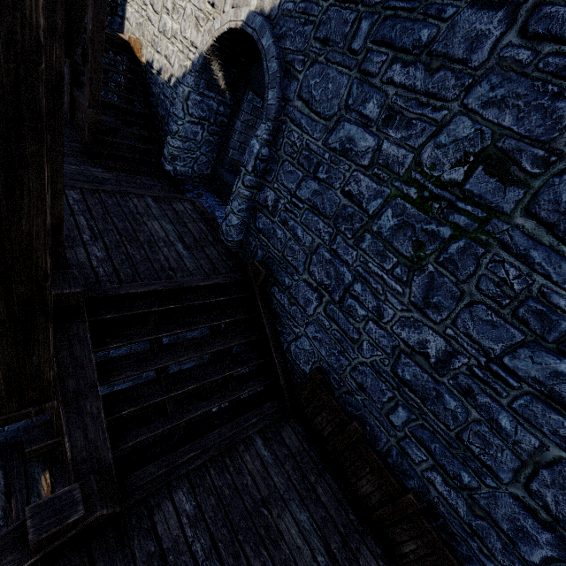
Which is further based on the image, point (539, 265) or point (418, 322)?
point (418, 322)

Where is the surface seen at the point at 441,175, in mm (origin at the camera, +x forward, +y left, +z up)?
(3131, -1756, 1189)

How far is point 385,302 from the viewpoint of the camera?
3.75 meters

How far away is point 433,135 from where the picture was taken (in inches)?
124

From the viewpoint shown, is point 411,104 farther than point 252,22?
No

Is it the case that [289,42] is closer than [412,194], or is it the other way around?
[412,194]

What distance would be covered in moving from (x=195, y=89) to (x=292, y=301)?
5485mm

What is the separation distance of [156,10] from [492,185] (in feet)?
31.3

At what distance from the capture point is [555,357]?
103 inches

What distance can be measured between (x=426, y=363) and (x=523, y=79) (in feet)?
9.83

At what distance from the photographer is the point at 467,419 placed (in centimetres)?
318

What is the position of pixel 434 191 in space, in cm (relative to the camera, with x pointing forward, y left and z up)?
(320, -171, 103)

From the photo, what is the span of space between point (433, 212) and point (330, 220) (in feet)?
4.71

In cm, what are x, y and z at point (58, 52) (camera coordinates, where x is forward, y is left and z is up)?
(214, 170, 175)

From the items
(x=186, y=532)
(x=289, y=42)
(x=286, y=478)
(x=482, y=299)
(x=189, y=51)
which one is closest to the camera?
(x=482, y=299)

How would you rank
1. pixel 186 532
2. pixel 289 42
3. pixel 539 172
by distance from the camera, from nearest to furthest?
pixel 539 172
pixel 186 532
pixel 289 42

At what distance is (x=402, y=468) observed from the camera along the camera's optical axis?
379 cm

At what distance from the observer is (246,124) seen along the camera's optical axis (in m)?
7.08

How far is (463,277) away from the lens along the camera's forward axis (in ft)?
10.1

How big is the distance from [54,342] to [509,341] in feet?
15.9

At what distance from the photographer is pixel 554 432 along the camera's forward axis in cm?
267

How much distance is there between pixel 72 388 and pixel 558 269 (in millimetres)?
5014

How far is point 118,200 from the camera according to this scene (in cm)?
570
